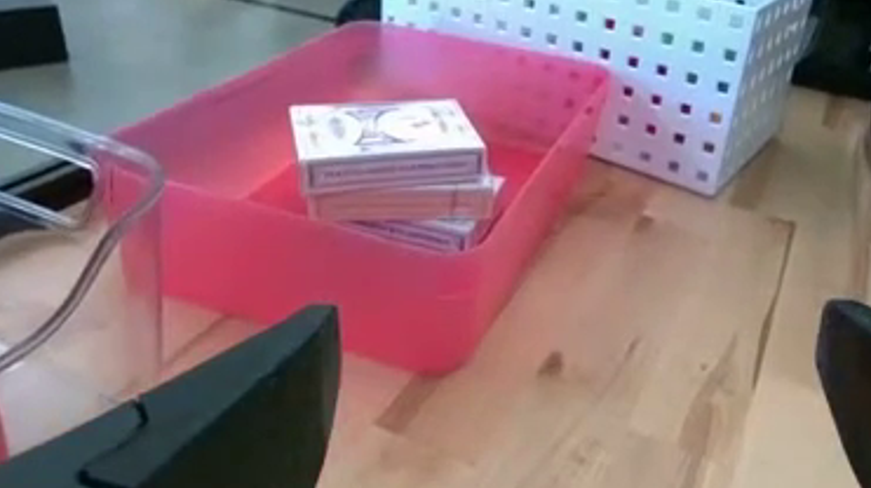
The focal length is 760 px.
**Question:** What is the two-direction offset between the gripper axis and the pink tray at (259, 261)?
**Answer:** 11.7 cm to the left, 7.5 cm down

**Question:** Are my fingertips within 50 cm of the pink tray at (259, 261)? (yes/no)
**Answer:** Yes

